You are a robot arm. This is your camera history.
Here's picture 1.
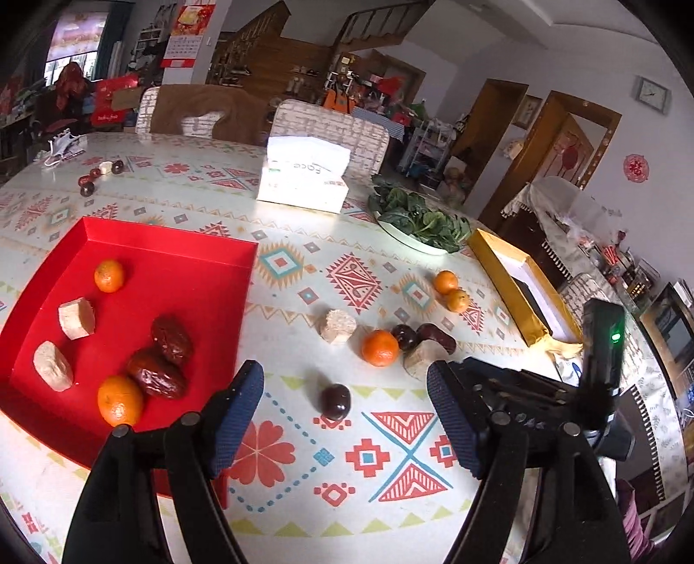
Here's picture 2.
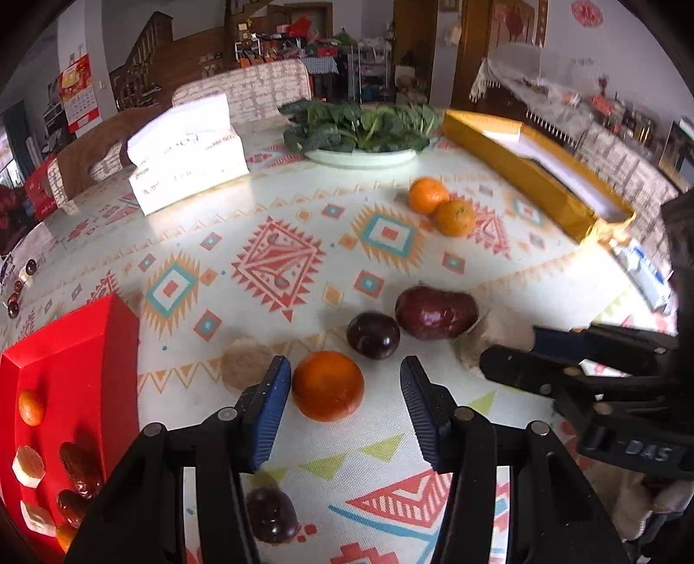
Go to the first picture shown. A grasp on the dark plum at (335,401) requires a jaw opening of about 2.3 cm.
